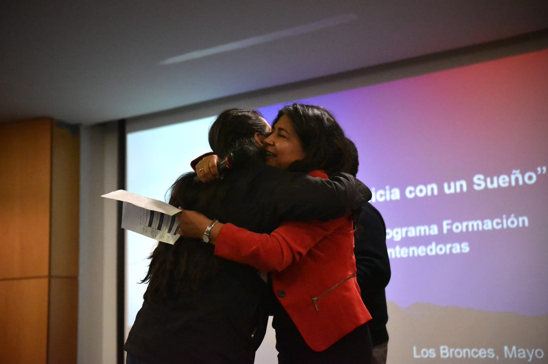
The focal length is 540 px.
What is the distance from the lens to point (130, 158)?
507 cm

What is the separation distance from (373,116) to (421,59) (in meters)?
0.56

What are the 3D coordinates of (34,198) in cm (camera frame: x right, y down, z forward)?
(-215, 14, 482)

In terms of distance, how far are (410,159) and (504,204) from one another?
2.31ft

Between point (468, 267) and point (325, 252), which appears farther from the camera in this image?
point (468, 267)

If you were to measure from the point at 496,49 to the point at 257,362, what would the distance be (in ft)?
9.77

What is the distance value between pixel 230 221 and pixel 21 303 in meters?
4.05

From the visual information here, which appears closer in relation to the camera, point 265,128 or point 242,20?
point 265,128

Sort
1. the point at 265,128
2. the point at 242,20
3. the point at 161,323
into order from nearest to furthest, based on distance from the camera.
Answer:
the point at 161,323 < the point at 265,128 < the point at 242,20

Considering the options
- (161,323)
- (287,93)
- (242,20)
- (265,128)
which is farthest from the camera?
(287,93)

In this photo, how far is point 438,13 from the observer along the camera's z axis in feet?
11.0

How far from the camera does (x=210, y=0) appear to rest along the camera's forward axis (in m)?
3.11

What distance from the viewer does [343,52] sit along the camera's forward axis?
12.8 feet

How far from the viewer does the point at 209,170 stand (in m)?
1.33

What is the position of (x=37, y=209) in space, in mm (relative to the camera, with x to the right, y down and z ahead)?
(-2108, 241, 4785)

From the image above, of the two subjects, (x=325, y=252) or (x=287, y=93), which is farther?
(x=287, y=93)

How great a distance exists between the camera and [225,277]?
128 cm

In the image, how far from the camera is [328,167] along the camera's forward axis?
4.89ft

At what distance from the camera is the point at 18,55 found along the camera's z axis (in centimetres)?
373

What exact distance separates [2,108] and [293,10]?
114 inches

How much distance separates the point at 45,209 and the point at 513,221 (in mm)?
3816

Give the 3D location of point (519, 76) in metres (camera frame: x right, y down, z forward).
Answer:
(1.71, -0.73, 3.75)

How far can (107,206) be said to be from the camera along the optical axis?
5.16 m
